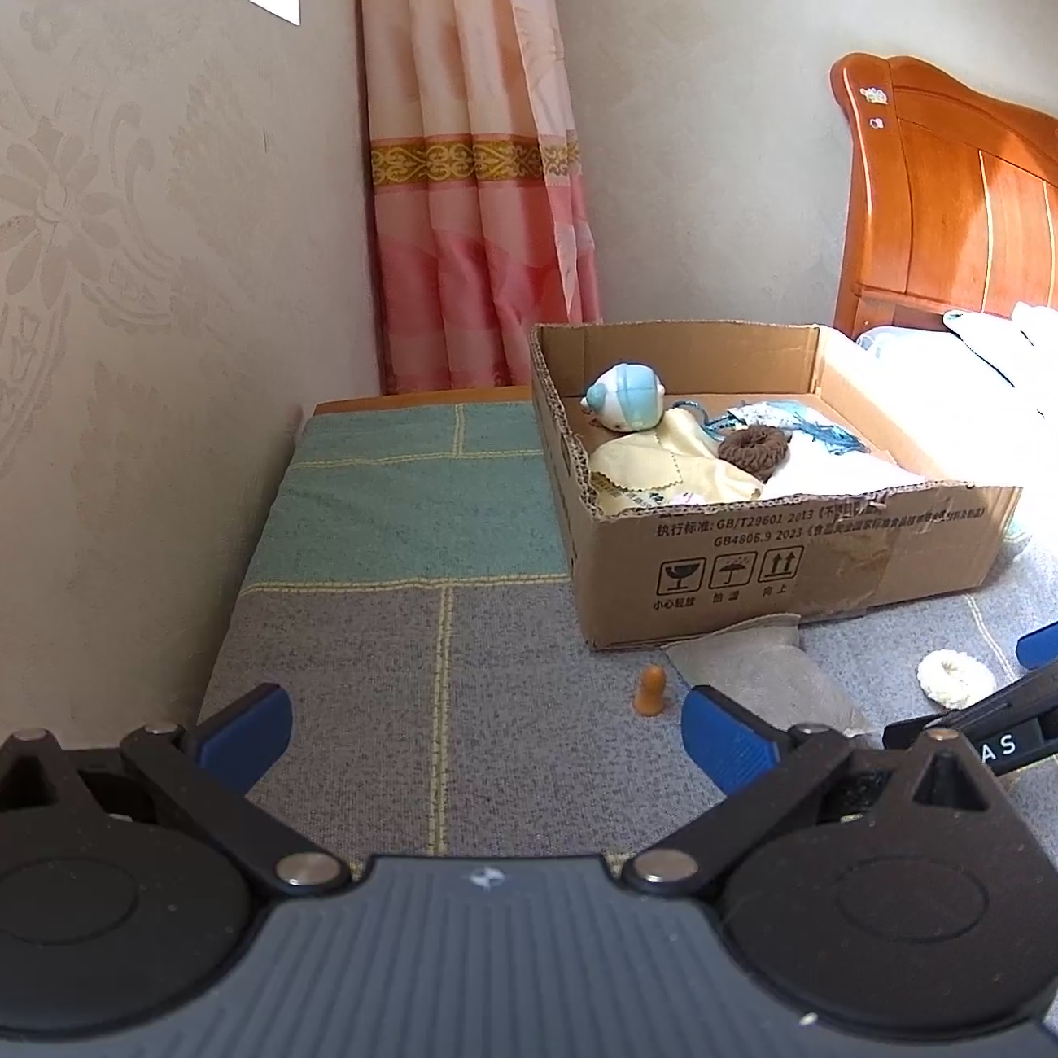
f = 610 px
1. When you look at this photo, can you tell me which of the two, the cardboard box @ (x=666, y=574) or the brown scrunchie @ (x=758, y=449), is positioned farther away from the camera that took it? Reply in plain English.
Measured from the camera, the farther of the cardboard box @ (x=666, y=574) and the brown scrunchie @ (x=758, y=449) is the brown scrunchie.
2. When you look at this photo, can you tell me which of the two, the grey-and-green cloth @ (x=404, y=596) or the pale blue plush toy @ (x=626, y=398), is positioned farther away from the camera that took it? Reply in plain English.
Measured from the camera, the farther of the grey-and-green cloth @ (x=404, y=596) and the pale blue plush toy @ (x=626, y=398) is the pale blue plush toy.
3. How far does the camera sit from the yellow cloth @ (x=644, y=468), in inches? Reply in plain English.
The distance between the lens and the yellow cloth @ (x=644, y=468) is 13.5 in.
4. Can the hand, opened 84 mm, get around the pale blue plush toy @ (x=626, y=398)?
yes
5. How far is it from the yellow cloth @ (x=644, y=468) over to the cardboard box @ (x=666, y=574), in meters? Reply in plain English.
Measured in 3D, the distance from the yellow cloth @ (x=644, y=468) to the cardboard box @ (x=666, y=574) is 0.117 m.
